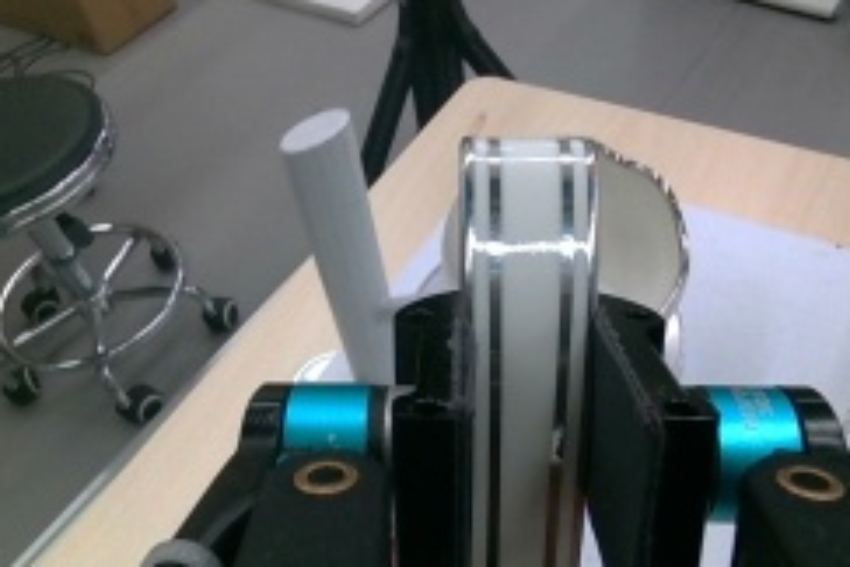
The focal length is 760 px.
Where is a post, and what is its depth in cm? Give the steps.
Location: (337, 232)
Edge pixels: (316, 257), (374, 242)
Size in pixels = √((374 − 316)² + (257 − 242)²) = 60 px
Physical size ≈ 1.7 cm
Depth = focal length × physical size ÷ size in pixels = 760 × 1.7 ÷ 60 = 21.5 cm
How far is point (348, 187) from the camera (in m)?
0.203
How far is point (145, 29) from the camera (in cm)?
205.7
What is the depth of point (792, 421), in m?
0.076
